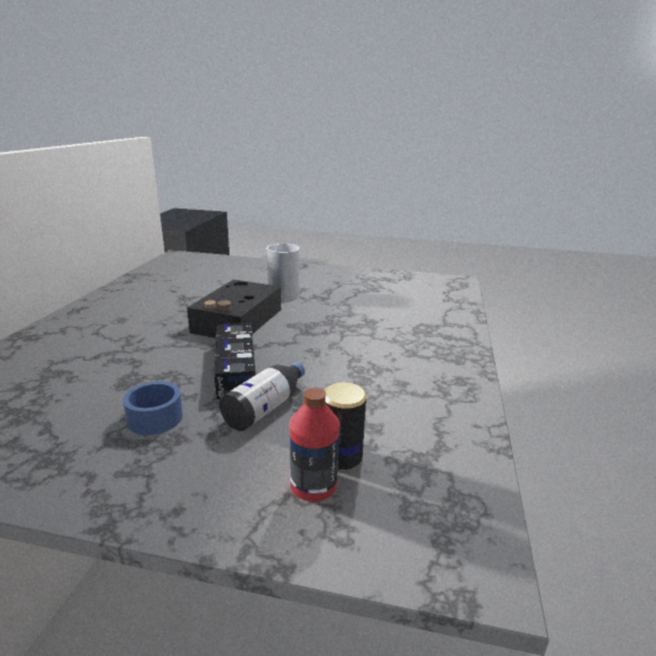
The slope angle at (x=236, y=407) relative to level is 89°.
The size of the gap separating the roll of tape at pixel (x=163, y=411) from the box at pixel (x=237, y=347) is 2.6 inches.
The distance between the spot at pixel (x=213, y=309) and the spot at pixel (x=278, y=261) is 10.4 inches.
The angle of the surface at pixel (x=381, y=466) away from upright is 90°.
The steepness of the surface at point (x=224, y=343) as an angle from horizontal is 0°.
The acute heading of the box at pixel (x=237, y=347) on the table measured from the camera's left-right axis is 80°.
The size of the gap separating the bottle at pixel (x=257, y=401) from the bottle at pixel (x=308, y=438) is 4.8 inches.
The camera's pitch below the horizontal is 25°.
